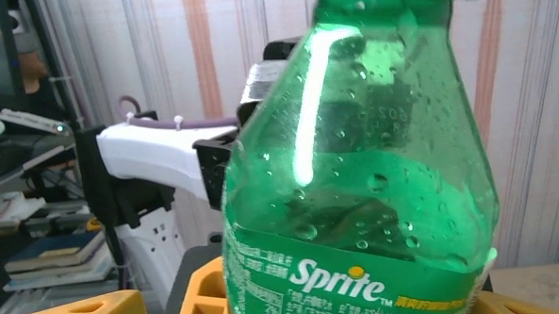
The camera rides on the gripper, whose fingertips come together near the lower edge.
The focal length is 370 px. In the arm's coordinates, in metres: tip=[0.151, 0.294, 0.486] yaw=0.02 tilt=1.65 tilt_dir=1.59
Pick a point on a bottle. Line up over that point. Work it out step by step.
Bottle: pixel (361, 204)
Where the gripper would land: (302, 308)
Offset right in the picture ≈ 0.014 m
Offset up in the picture ≈ -0.010 m (as if seen from straight overhead; perspective puts the point's pixel above the landing spot)
Picture right, in the arm's axes = (cos(yaw), sin(yaw)) = (cos(0.02), sin(0.02)) = (1.000, 0.020)
Picture up, in the arm's axes = (-sin(yaw), cos(yaw)) = (-0.020, 1.000)
Move = offset right × picture right + offset up × picture up = 0.014 × (1.000, 0.020) + (-0.010) × (-0.020, 1.000) = (0.014, -0.010) m
New position = tip + move = (0.151, 0.294) + (0.014, -0.010) = (0.165, 0.284) m
Distance to move = √(0.014² + (-0.010)²) = 0.017 m
Already lined up (within 0.02 m)? 0.017 < 0.02, so yes
